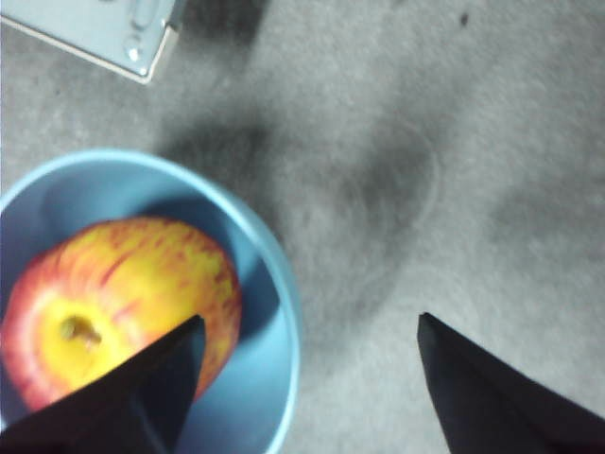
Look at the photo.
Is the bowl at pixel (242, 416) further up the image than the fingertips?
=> No.
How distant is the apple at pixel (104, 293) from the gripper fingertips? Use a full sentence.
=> The distance separating the apple at pixel (104, 293) from the fingertips is 6.1 centimetres.
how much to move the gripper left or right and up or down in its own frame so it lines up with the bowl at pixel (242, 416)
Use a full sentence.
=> To center the bowl at pixel (242, 416) on the tool axis, the gripper moves 2.6 centimetres to the left and 5.2 centimetres down.
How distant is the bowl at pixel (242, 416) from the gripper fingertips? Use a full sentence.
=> The distance separating the bowl at pixel (242, 416) from the fingertips is 6.1 centimetres.
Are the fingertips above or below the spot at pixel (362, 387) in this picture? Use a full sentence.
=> The fingertips appear above the spot at pixel (362, 387) in the picture.
